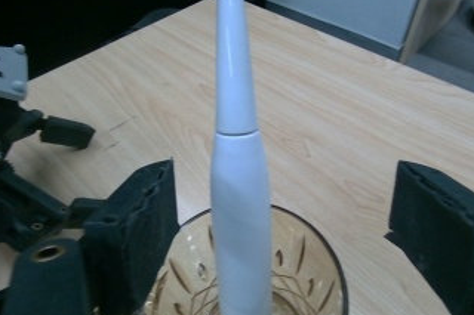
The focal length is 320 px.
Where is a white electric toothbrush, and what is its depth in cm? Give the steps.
Location: (239, 175)
Opposite edges: (211, 160), (263, 159)
Apparent size = sqrt((263 - 211)**2 + (160 - 159)**2) = 52 px
Physical size ~ 1.9 cm
Distance = focal length * physical size / apparent size = 320 * 1.9 / 52 = 11.7 cm
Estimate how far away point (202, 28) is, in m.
0.44
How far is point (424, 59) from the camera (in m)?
1.33
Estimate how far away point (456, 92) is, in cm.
33.8
